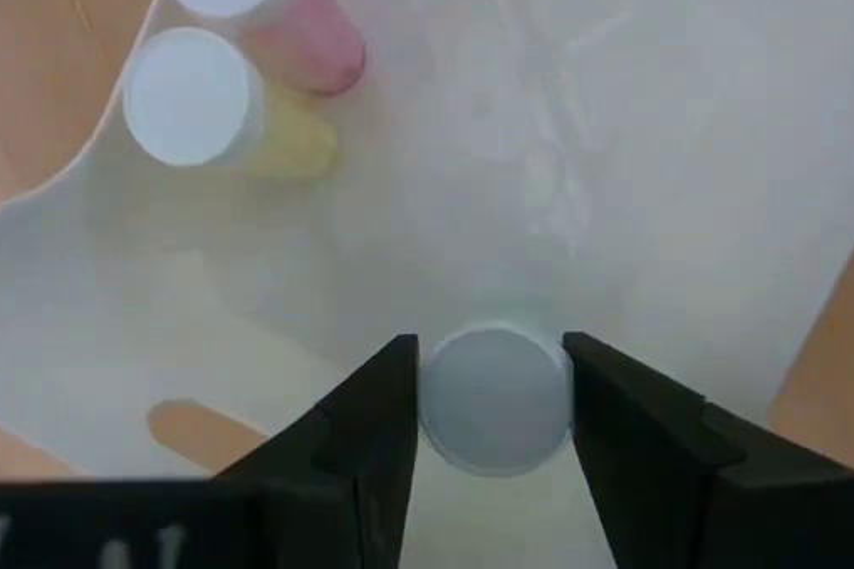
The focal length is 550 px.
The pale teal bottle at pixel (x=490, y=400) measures 2.6 cm across.
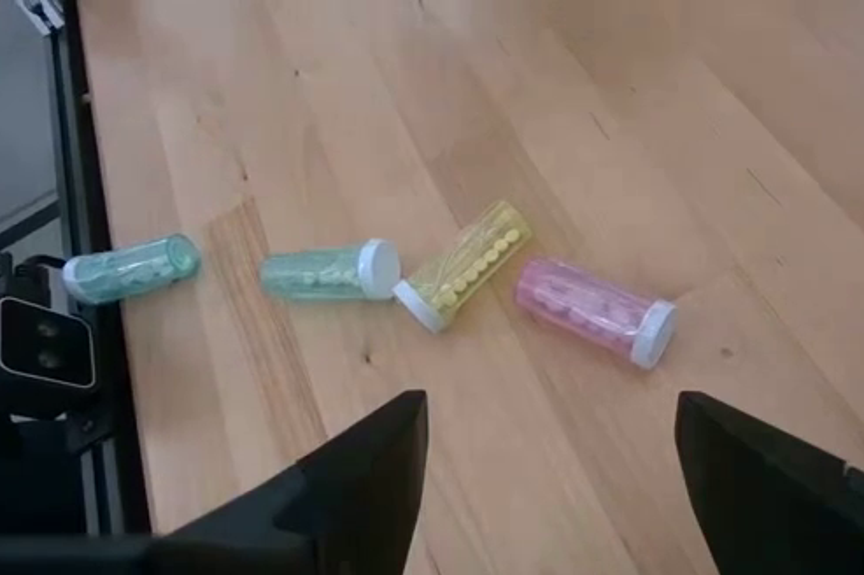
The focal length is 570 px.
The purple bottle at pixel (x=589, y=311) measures 2.4 cm across.
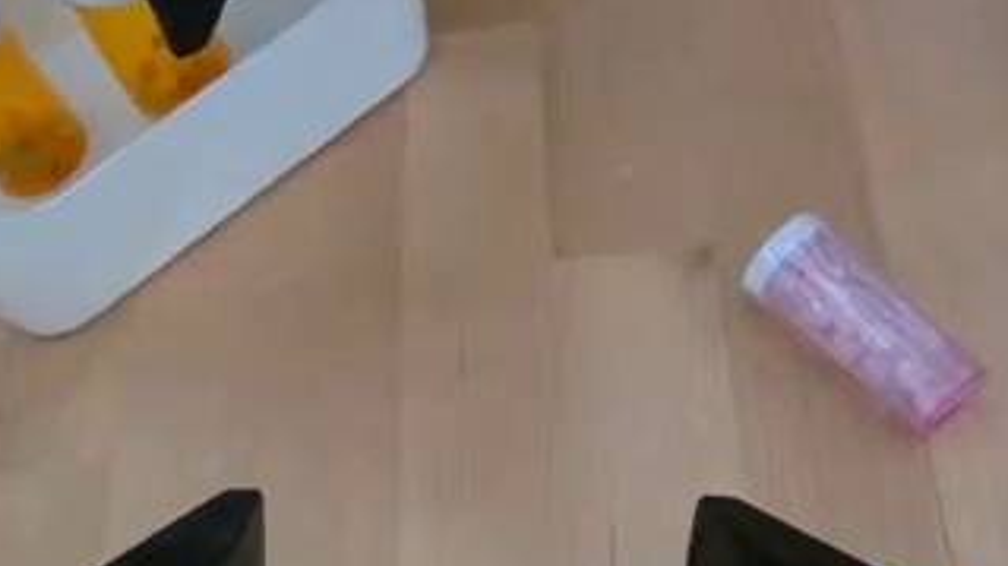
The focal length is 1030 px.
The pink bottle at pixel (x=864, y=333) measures 2.5 cm across.
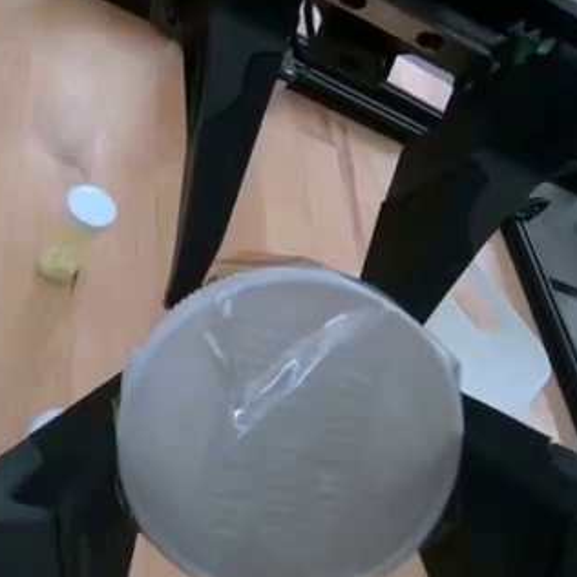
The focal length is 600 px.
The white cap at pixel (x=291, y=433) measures 4.5 cm across.
